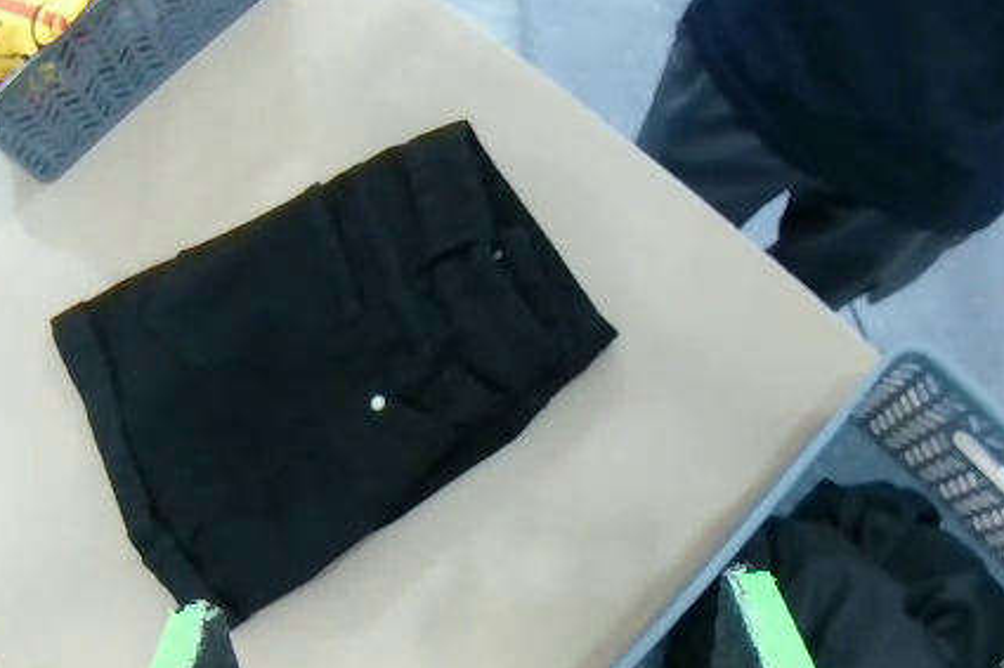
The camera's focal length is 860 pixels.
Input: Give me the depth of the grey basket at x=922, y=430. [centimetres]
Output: Its depth is about 48.7 centimetres.
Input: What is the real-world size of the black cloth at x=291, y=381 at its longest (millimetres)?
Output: Roughly 326 millimetres.
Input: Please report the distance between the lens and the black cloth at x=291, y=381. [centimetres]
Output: I'd estimate 52.5 centimetres.
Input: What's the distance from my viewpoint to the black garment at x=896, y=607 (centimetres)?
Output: Approximately 40.1 centimetres.
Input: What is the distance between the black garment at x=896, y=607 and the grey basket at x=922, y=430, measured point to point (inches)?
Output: Roughly 5.3 inches.
